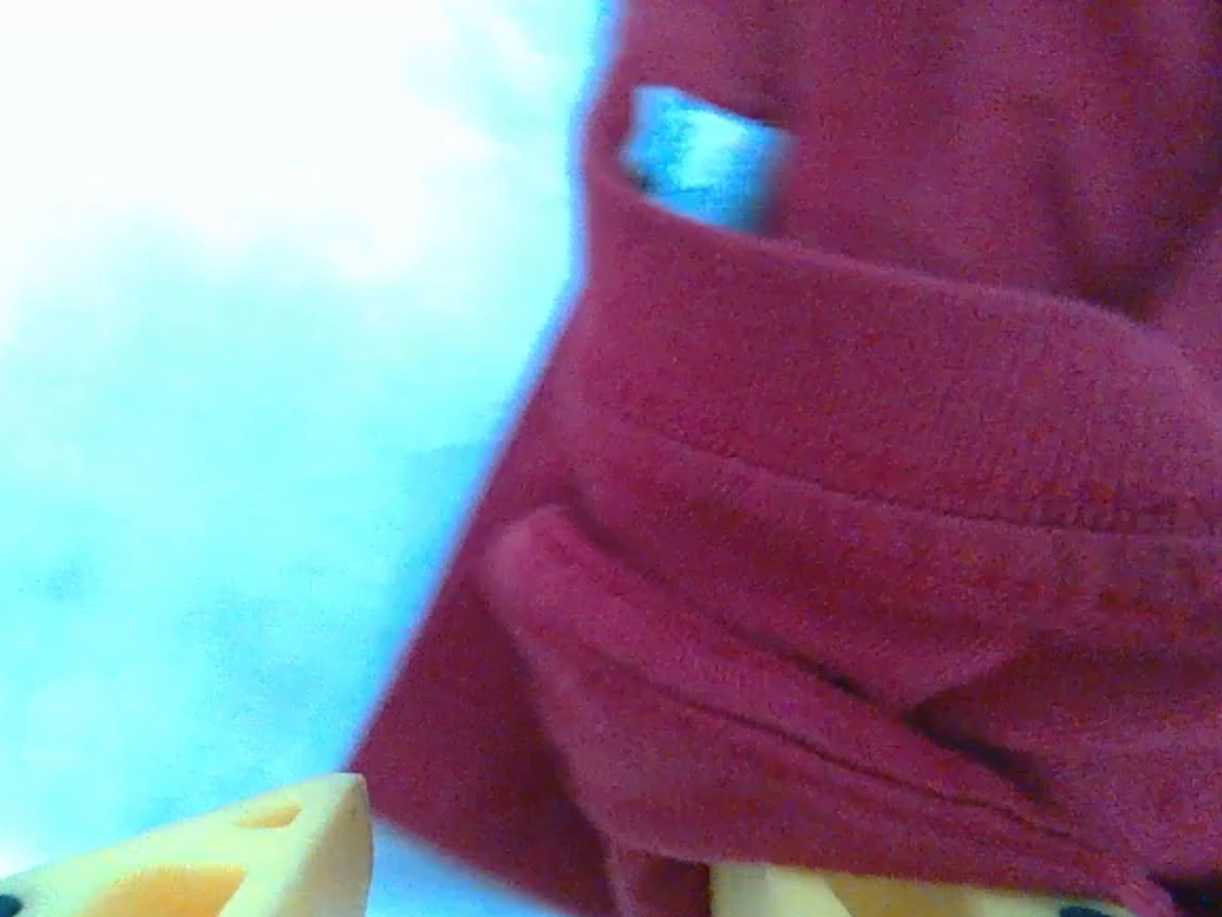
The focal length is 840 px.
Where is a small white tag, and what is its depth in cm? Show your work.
Position in the image: (702, 159)
Edges: (631, 133), (771, 187)
Size in the image = √((771 - 631)² + (187 - 133)²) = 150 px
True size ≈ 2.1 cm
Depth = focal length × true size / size in the image = 840 × 2.1 / 150 = 11.8 cm
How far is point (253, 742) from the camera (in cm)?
12.0
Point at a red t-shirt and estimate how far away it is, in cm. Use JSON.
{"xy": [833, 577], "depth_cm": 7.0}
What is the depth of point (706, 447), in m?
0.08
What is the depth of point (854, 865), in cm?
7.1
